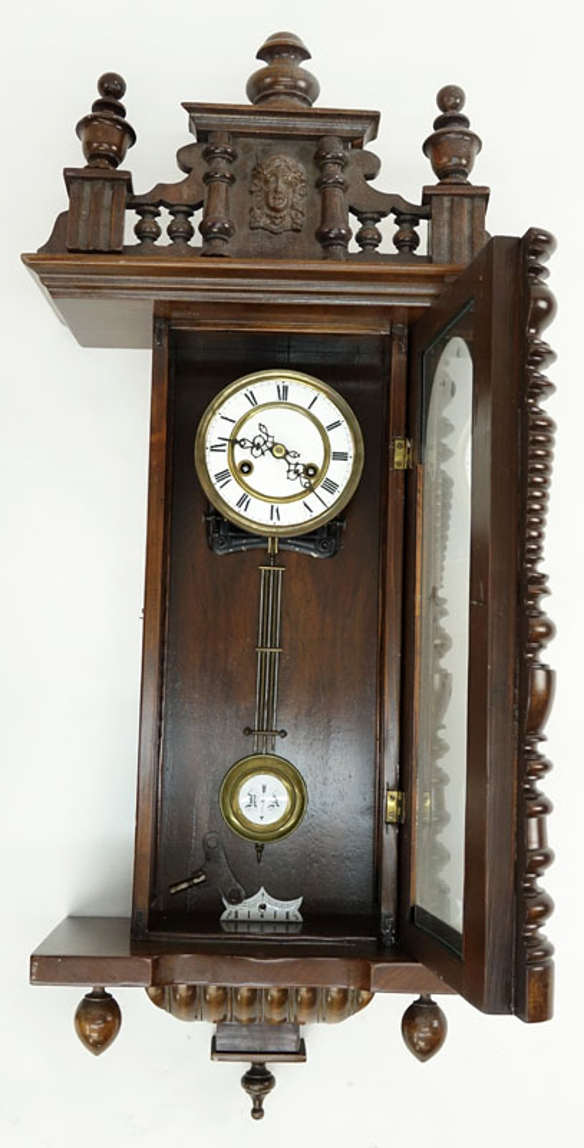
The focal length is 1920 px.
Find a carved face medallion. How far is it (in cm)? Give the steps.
Location: (277, 194)
Edge pixels: (276, 234), (280, 155)
Size in pixels = sqrt((280 - 276)**2 + (234 - 155)**2) = 79 px
True size ~ 7.4 cm
Distance from the camera = focal length * true size / size in pixels = 1920 * 7.4 / 79 = 179.8 cm
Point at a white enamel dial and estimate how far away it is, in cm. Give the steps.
Location: (279, 452)
Edge pixels: (198, 429), (359, 477)
Size in pixels = sqrt((359 - 198)**2 + (477 - 429)**2) = 168 px
True size ~ 16.4 cm
Distance from the camera = focal length * true size / size in pixels = 1920 * 16.4 / 168 = 187.4 cm
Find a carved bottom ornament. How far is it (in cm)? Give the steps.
Location: (258, 1005)
Edge pixels: (152, 1002), (365, 1005)
Size in pixels = sqrt((365 - 152)**2 + (1005 - 1002)**2) = 213 px
True size ~ 19.6 cm
Distance from the camera = focal length * true size / size in pixels = 1920 * 19.6 / 213 = 176.7 cm
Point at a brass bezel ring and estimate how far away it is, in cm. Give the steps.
Location: (253, 521)
Edge pixels: (228, 520), (333, 388)
Size in pixels = sqrt((333 - 228)**2 + (520 - 388)**2) = 169 px
True size ~ 16.5 cm
Distance from the camera = focal length * true size / size in pixels = 1920 * 16.5 / 169 = 187.5 cm
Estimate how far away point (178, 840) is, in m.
1.912
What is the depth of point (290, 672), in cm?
194.1
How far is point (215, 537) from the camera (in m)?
1.915
